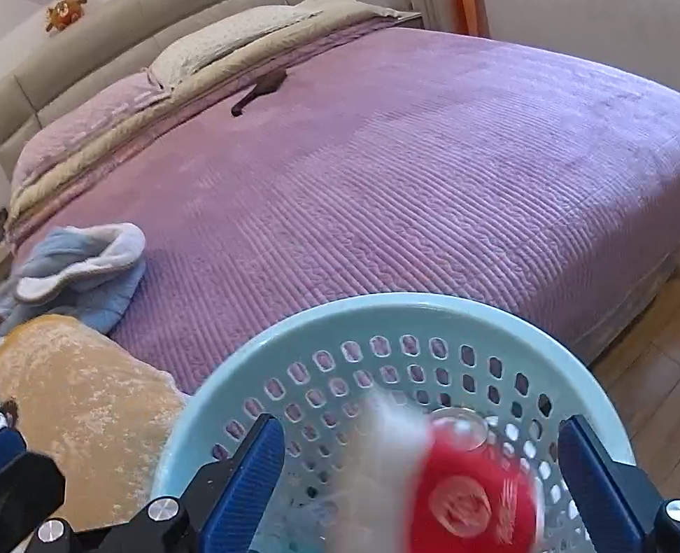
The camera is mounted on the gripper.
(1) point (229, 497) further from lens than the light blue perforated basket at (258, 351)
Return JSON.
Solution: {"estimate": false}
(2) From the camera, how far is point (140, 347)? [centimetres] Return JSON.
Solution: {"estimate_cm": 60.0}
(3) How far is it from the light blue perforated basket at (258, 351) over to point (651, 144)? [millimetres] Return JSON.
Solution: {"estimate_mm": 721}
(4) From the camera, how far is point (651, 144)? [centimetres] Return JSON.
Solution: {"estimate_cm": 58.4}
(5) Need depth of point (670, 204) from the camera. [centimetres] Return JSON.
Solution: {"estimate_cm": 57.9}
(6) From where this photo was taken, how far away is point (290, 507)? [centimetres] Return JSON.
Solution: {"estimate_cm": 31.4}
